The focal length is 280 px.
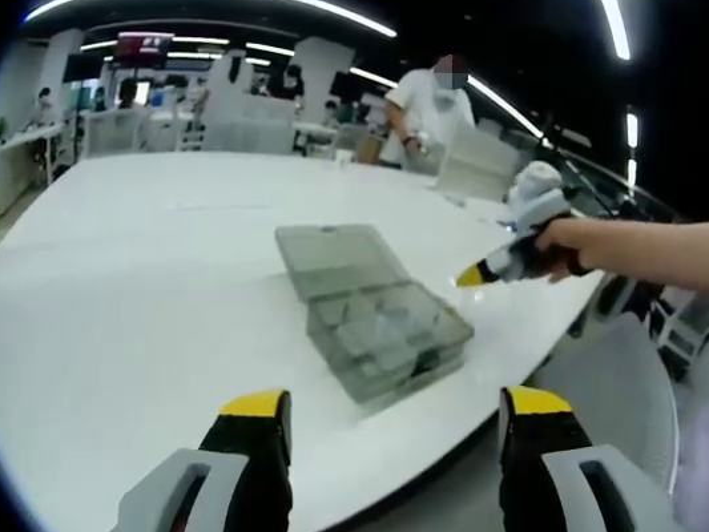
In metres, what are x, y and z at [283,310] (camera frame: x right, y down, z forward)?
(-0.087, 0.053, 0.336)

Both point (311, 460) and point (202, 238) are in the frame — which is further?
point (202, 238)

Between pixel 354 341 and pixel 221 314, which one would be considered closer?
pixel 354 341

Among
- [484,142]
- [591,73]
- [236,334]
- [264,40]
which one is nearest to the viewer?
[236,334]

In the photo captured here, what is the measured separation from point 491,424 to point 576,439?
0.830 feet

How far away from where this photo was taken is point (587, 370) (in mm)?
227

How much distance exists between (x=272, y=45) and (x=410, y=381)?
5.87m

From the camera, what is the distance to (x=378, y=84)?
4.58 metres

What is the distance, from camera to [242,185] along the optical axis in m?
0.70

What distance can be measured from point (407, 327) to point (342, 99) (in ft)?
13.03

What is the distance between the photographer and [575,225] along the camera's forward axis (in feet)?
0.79

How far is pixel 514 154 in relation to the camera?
1.43 meters

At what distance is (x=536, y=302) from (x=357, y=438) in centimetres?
50.7

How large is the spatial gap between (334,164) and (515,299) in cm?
97.3

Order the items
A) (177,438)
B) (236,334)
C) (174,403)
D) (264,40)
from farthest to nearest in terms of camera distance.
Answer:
(264,40) > (236,334) > (174,403) > (177,438)

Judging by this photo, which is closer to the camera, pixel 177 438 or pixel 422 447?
pixel 177 438

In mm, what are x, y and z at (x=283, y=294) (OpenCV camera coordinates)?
(-93, 37, 362)

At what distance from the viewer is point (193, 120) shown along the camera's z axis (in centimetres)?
138.2

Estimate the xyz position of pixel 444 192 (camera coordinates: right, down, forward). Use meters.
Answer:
(0.425, -0.355, 1.270)

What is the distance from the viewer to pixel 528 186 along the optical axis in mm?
284

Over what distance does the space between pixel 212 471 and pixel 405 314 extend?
0.28 metres

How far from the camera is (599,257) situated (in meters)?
0.22

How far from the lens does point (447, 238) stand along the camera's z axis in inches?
28.24
